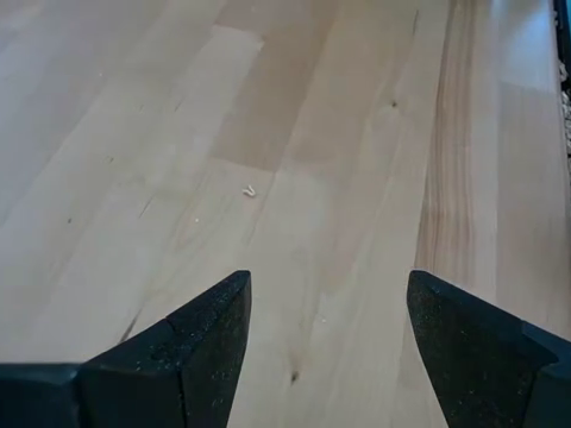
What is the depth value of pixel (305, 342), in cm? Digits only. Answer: 19.9
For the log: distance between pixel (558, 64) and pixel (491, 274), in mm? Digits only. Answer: 218
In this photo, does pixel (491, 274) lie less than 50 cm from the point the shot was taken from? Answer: Yes
